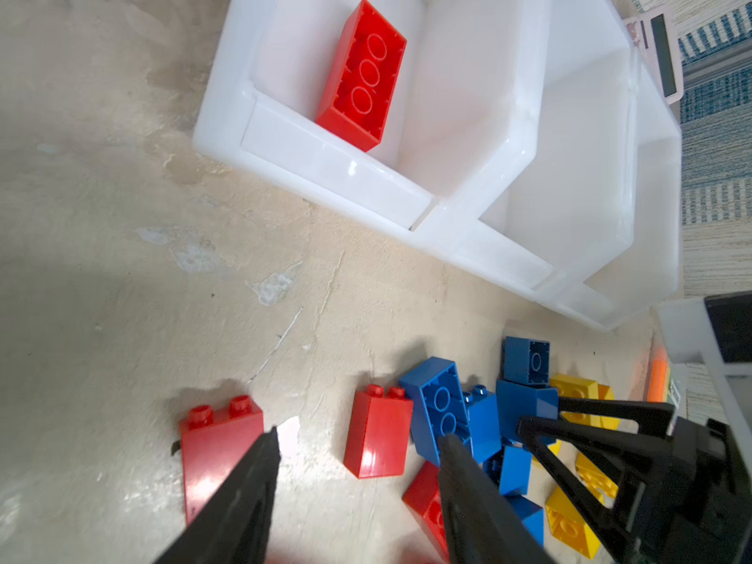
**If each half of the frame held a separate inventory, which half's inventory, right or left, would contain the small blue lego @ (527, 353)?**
right

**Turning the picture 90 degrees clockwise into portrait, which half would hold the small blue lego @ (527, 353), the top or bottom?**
bottom

